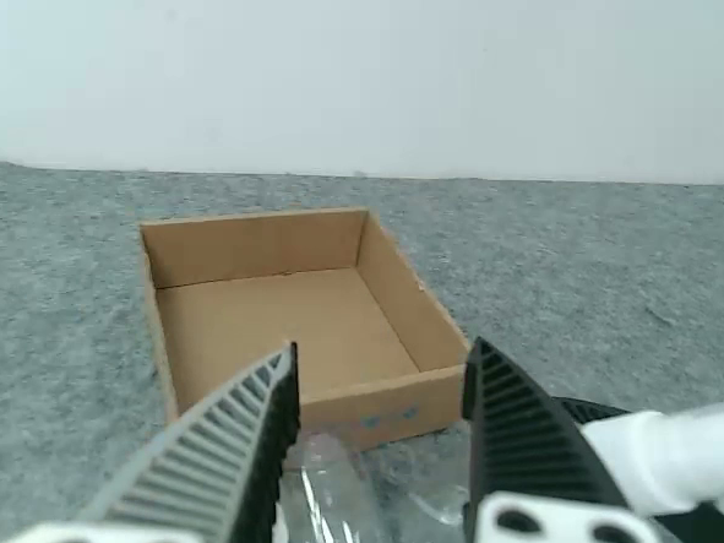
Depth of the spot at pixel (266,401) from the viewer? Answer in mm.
104 mm
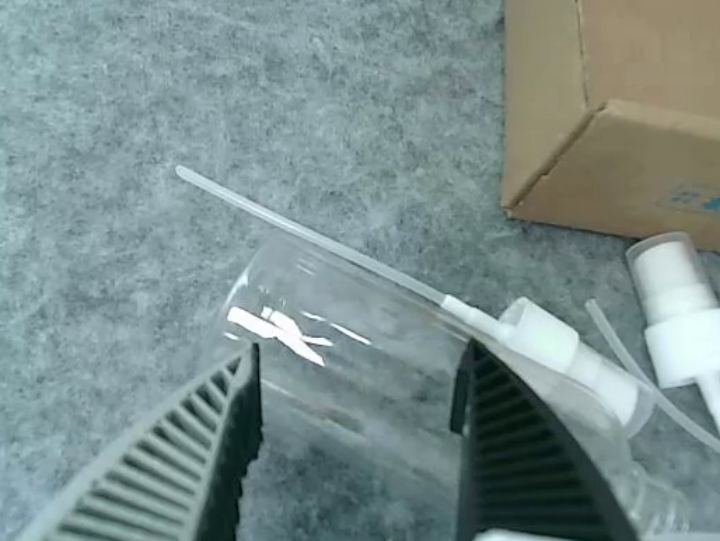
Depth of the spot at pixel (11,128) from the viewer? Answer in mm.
209 mm
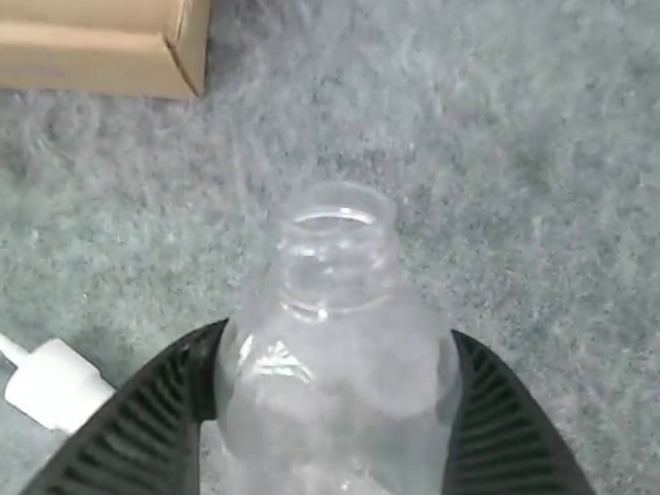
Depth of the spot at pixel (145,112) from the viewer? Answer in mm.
199 mm
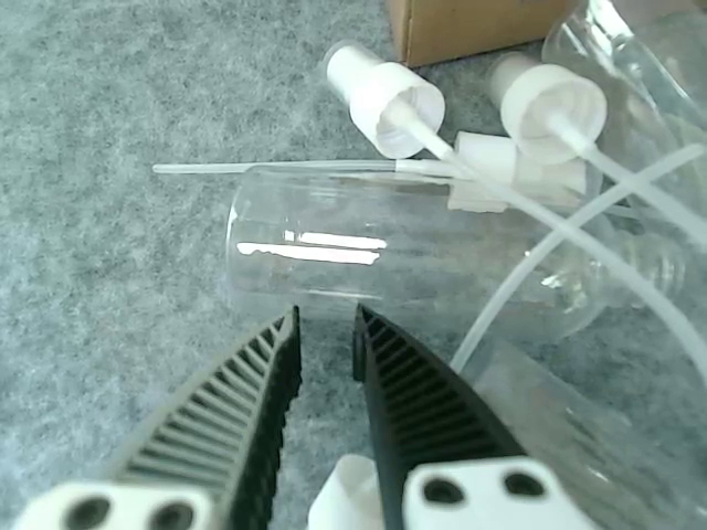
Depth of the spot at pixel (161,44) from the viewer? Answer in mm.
169 mm
